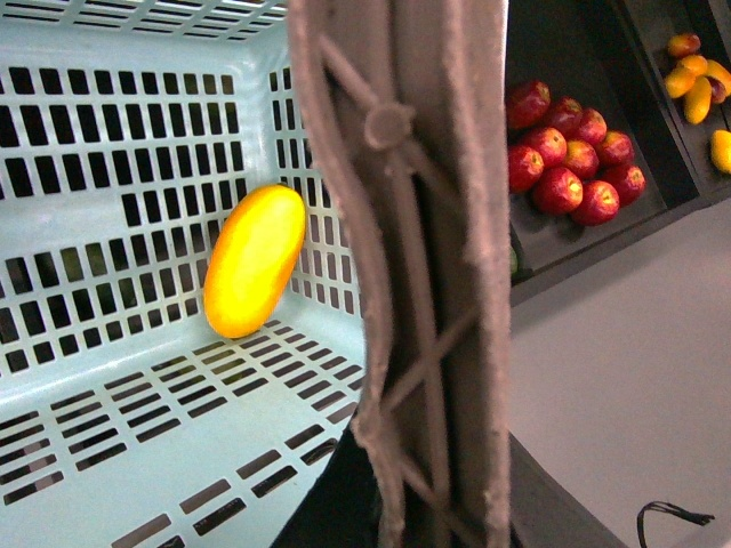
Tell me the distance from the viewpoint to point x=227, y=432. Answer in cm. Round it. Number only. -> 25
Is point x=565, y=183 or point x=297, y=266 the nearer one? -> point x=297, y=266
Is point x=270, y=381 less than 20 cm from the camera? (Y/N) -> N.
Estimate the camera's range to point x=297, y=323. Answer in cm. Round it. Number only. -> 34
Point x=168, y=204 is how far from the camera, in cm? Round it. Number only. -> 30
What is the distance between the camera and point x=115, y=396, in cm? Round it. Number only. -> 28
Distance, point x=297, y=266 to point x=168, y=204, in cm? Round it. Number only. -> 10
